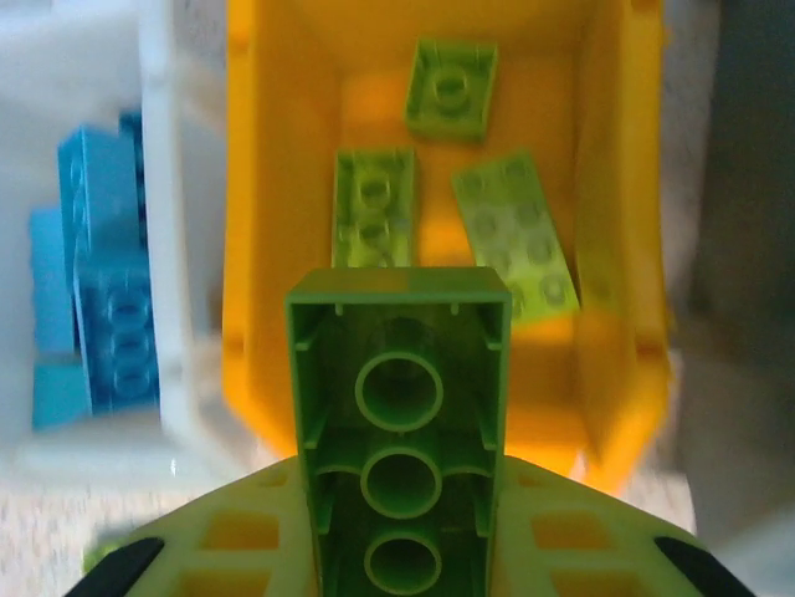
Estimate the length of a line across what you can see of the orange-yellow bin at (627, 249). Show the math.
Real size ≈ 11.8 cm
Edge pixels: (226, 246), (661, 246)
Size in the image = 661 - 226 = 435 px
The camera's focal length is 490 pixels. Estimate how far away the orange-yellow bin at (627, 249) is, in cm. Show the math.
Distance from the camera = focal length · real size / size in the image = 490 · 11.8 / 435 = 13.3 cm
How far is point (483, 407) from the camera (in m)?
0.07
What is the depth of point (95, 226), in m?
0.19
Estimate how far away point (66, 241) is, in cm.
20.3
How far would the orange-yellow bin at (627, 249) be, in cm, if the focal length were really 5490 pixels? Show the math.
Distance from the camera = focal length · real size / size in the image = 5490 · 11.8 / 435 = 148.9 cm
